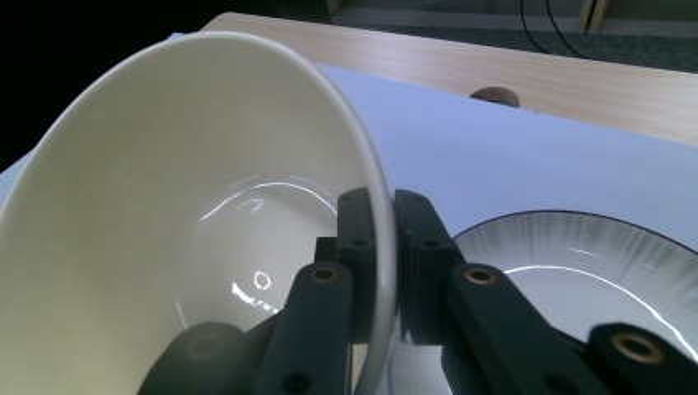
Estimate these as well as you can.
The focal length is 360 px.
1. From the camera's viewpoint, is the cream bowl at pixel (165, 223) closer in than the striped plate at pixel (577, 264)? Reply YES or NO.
YES.
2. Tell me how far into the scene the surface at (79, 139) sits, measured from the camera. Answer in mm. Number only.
124
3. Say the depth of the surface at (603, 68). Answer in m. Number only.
0.333
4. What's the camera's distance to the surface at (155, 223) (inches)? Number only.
5.8
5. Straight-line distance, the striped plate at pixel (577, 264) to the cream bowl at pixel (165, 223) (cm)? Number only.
22.8
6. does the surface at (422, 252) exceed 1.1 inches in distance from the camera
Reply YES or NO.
YES.
